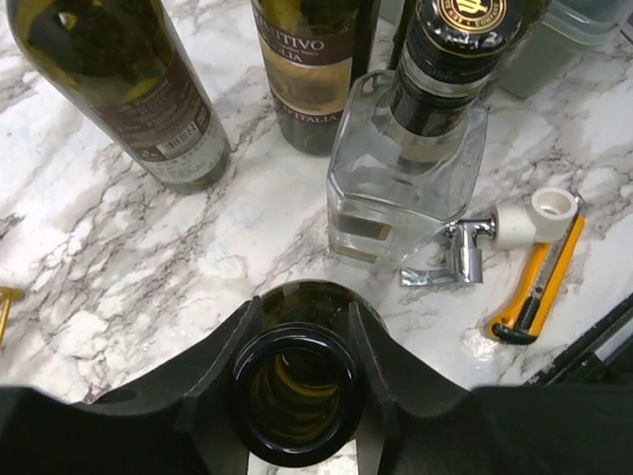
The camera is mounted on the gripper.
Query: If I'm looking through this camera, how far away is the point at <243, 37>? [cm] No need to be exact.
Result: around 44cm
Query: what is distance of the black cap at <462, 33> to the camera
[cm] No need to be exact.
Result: around 12cm
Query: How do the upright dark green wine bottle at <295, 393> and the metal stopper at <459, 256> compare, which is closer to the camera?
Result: the upright dark green wine bottle
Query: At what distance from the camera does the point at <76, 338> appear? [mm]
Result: around 376mm
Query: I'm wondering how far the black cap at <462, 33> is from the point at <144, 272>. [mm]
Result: around 339mm
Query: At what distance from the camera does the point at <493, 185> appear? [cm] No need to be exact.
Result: around 40cm
